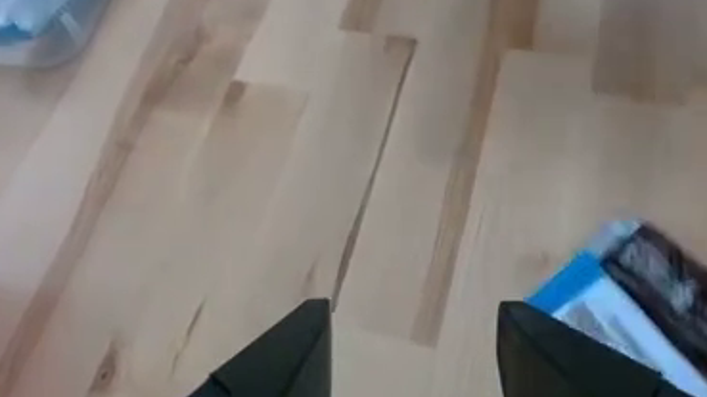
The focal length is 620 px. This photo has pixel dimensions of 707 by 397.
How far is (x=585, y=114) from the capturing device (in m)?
0.28

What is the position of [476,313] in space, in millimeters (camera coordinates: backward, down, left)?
(-244, 46, -49)

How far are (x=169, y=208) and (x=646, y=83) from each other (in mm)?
229

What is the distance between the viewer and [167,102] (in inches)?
12.51

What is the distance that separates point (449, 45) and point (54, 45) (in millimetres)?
209

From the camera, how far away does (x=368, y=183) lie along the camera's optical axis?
28.0cm

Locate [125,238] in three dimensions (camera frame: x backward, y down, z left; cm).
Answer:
(-28.0, 1.8, 10.3)

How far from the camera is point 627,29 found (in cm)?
30.8

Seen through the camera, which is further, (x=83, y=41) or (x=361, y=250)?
(x=83, y=41)

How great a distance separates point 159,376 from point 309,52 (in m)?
0.17

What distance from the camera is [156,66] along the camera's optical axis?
0.33 m

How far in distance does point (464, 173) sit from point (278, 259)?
0.09m

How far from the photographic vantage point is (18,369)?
254 millimetres

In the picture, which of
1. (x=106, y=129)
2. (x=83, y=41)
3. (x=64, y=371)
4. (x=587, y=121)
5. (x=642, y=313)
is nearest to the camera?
(x=642, y=313)

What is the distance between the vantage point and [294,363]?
0.257 ft

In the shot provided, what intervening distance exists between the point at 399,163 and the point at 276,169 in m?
0.06

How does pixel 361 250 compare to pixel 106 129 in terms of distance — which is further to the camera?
pixel 106 129

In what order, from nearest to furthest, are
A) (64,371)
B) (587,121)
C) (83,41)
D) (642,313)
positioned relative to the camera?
(642,313) < (64,371) < (587,121) < (83,41)

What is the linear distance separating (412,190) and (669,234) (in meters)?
0.11

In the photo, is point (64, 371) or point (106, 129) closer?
point (64, 371)

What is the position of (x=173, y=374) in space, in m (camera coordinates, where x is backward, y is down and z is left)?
(-0.245, 0.070, 0.072)

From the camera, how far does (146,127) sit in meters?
0.31

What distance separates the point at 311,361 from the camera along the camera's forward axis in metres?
0.08
